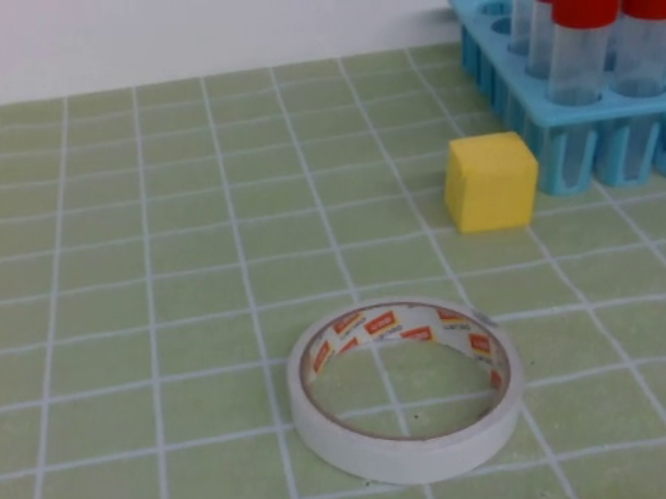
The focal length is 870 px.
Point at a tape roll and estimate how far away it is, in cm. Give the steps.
Position in the image: (383, 459)
Endpoints: (290, 401), (522, 380)
Span in the image = √((522 − 290)² + (401 − 380)²) = 233 px
Physical span ≈ 9.2 cm
Depth = focal length × physical span / span in the image = 870 × 9.2 / 233 = 34.4 cm
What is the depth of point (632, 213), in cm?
46.2
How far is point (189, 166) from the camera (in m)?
0.56
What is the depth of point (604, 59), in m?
0.46
